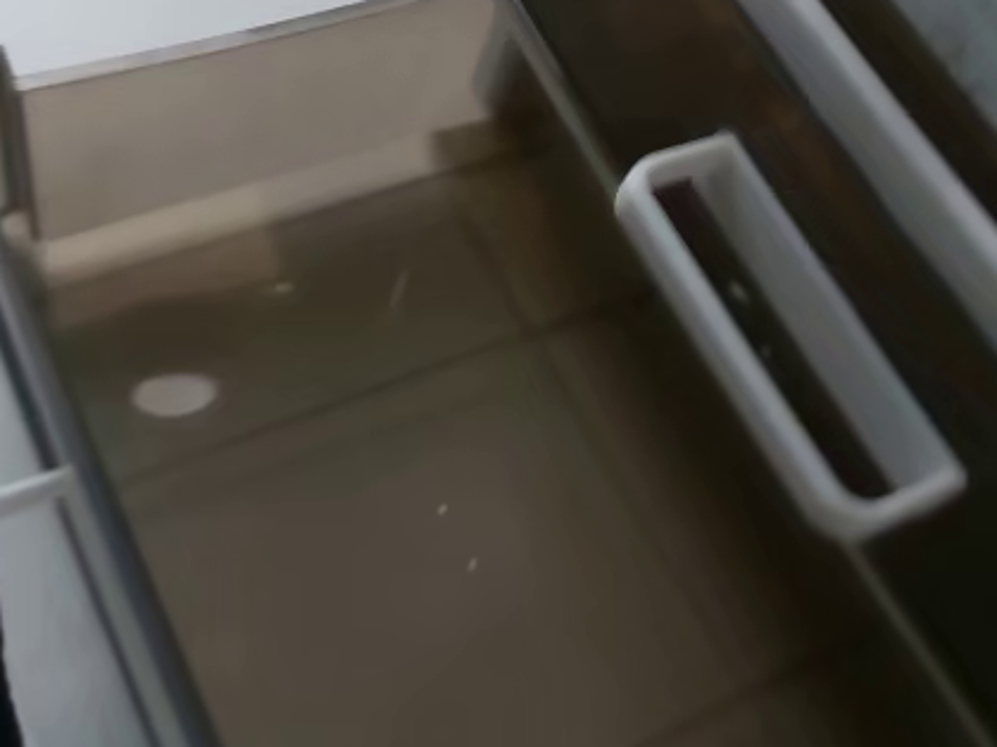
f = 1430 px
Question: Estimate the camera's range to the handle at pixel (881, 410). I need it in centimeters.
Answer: 32.3

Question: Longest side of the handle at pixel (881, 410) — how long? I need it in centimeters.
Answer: 10.1

